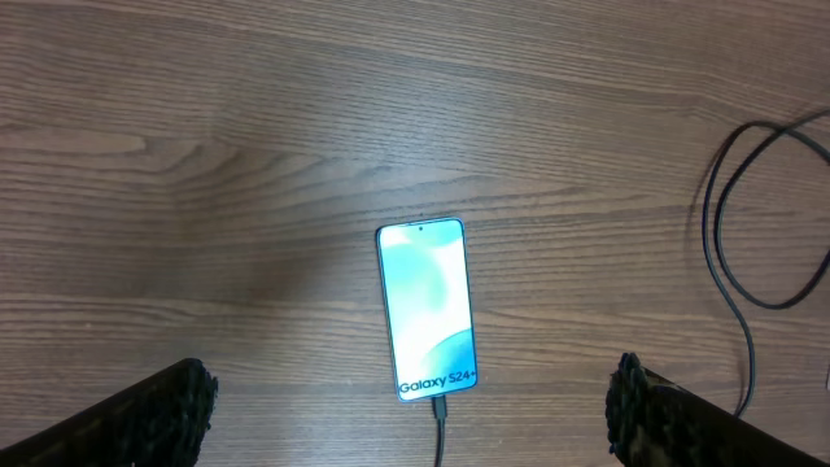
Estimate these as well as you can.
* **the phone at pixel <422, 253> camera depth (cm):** 36.1
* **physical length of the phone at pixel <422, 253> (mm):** 157
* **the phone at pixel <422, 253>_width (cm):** 7.4
